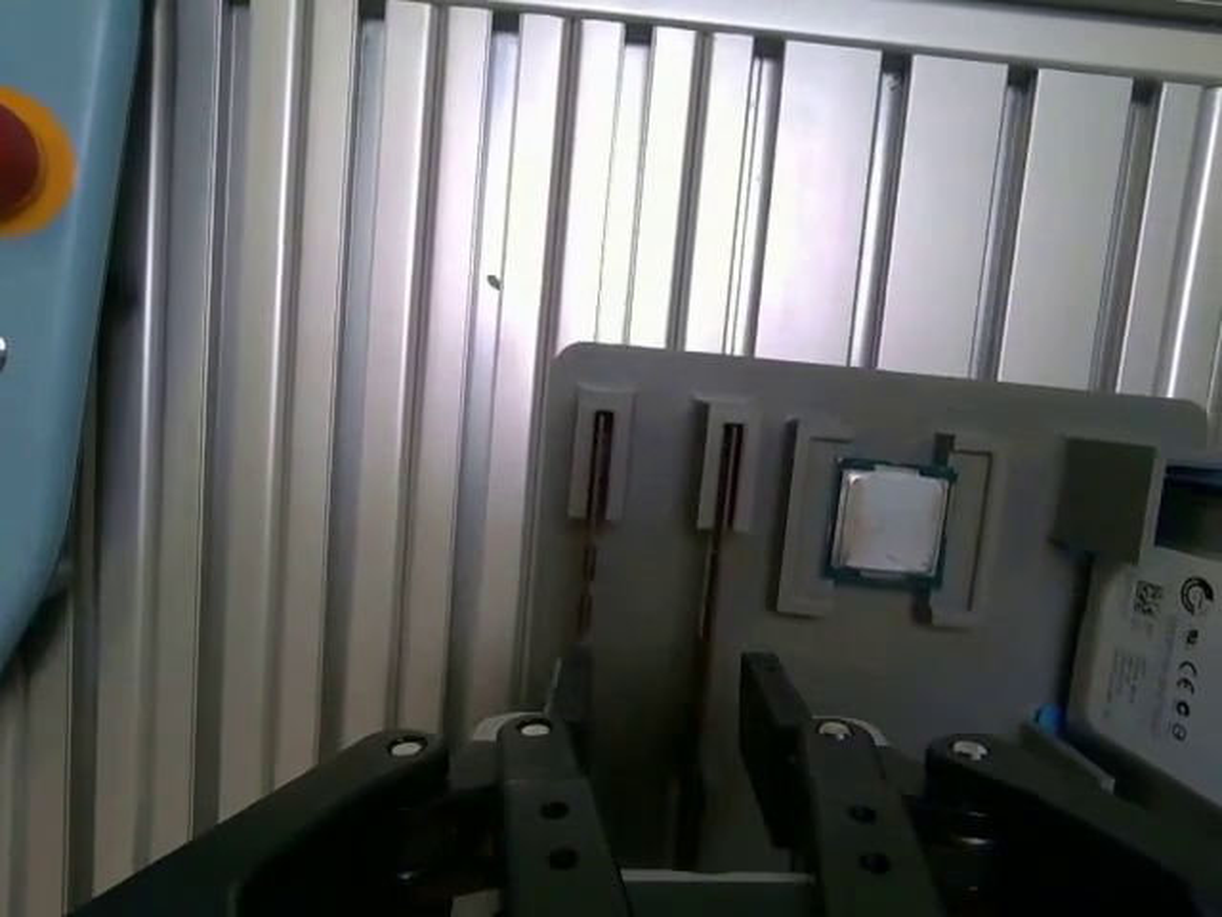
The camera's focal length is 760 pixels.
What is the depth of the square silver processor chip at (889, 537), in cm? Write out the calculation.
Physical size: about 3.4 cm
Opposite edges: (885, 579), (896, 466)
Size in the image = sqrt((896 - 885)^2 + (579 - 466)^2) = 114 px
Distance from the camera = focal length * physical size / size in the image = 760 * 3.4 / 114 = 22.7 cm
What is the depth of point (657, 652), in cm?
23.3
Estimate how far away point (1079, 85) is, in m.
0.227
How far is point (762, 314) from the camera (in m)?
0.233
